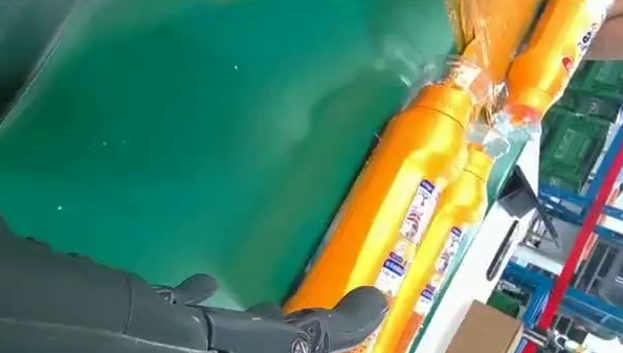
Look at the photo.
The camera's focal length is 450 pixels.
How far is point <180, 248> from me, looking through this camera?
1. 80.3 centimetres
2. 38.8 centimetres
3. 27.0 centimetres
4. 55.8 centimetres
3
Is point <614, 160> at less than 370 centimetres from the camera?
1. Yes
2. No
1
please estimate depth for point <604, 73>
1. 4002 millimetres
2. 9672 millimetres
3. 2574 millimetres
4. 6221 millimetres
3
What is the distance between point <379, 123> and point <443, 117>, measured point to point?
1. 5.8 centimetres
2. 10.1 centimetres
1
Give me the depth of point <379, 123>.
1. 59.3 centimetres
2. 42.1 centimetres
2
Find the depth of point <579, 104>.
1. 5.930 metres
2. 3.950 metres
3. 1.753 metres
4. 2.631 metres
4
